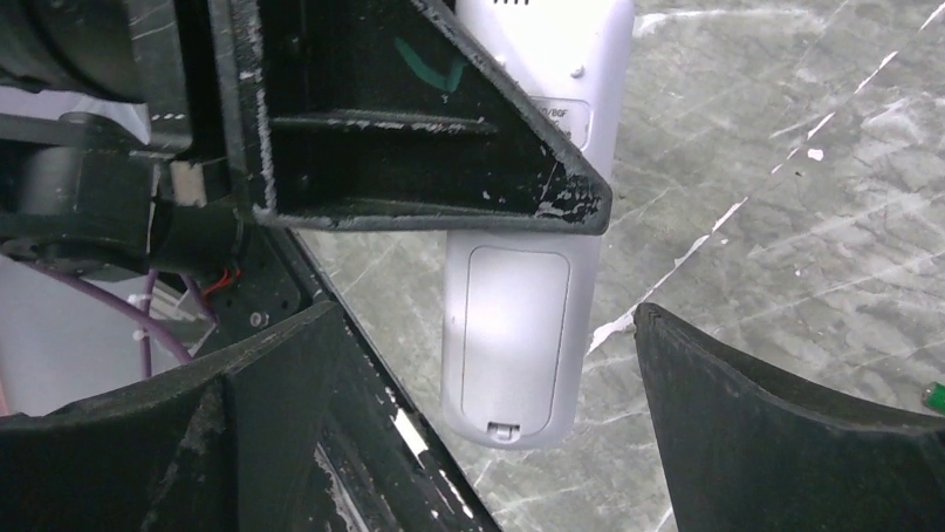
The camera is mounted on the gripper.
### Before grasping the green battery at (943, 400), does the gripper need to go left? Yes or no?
no

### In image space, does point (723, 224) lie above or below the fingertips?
above

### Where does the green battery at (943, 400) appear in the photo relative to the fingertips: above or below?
below

